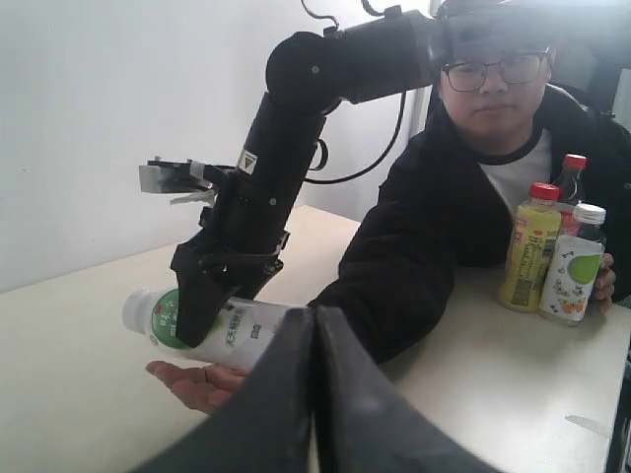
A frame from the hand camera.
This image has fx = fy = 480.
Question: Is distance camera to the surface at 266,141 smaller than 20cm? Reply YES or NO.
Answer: NO.

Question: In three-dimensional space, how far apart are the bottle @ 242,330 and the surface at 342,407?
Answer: 28.7cm.

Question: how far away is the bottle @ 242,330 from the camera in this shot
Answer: 35.2cm.

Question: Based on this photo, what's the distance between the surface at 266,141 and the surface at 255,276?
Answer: 10.9cm.

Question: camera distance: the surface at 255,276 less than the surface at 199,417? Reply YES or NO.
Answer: YES.

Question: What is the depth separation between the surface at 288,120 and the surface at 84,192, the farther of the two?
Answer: 34.9cm.

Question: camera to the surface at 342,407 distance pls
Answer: 7.5cm.

